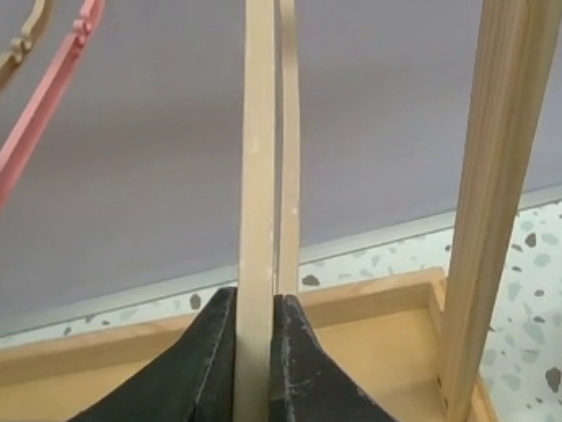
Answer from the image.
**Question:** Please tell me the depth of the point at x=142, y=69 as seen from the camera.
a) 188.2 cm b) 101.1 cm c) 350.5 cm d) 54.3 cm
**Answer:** d)

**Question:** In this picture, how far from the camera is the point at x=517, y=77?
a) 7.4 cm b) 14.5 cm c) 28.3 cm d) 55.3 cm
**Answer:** c)

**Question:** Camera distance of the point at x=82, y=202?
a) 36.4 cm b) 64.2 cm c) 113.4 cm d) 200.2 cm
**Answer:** b)

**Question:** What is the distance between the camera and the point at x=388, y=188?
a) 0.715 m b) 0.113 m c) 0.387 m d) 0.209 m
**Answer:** a)

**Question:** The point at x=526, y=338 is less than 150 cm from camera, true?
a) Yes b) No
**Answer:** a)

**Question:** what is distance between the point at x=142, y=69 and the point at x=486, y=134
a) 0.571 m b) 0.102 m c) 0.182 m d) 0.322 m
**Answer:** d)

